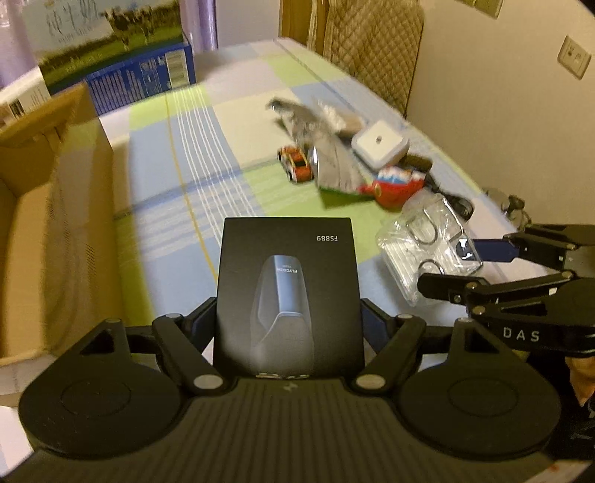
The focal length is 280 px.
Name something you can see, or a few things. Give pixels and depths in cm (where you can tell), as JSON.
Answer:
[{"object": "toy car", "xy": [296, 163], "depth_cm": 32.4}, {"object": "clear packet", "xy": [428, 245]}, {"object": "white square box", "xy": [379, 143], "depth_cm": 33.2}, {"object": "open cardboard box", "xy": [45, 208]}, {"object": "black box", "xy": [288, 289], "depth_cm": 12.7}]

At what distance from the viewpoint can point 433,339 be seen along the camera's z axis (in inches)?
3.26

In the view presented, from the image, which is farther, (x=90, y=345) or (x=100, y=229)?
(x=100, y=229)

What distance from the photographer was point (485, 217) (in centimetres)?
30.6

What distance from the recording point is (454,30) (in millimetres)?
581

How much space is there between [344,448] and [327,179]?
26.8 centimetres

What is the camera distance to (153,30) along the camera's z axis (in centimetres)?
32.8

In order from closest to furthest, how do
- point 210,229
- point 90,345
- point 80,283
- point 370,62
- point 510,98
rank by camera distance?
point 90,345
point 80,283
point 210,229
point 510,98
point 370,62

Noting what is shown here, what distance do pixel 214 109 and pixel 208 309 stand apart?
1.259 feet

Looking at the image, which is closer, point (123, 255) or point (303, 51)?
point (123, 255)

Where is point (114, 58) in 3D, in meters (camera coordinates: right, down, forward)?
(-0.306, -0.307, 0.330)

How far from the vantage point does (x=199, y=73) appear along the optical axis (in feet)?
1.601

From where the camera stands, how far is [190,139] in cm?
36.6

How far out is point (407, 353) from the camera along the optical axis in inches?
2.80

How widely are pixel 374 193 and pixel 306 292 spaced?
0.691ft

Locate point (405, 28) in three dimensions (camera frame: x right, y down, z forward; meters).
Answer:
(0.366, -0.674, 0.650)

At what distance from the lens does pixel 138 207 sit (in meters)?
0.296

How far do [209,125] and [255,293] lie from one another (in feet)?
1.109
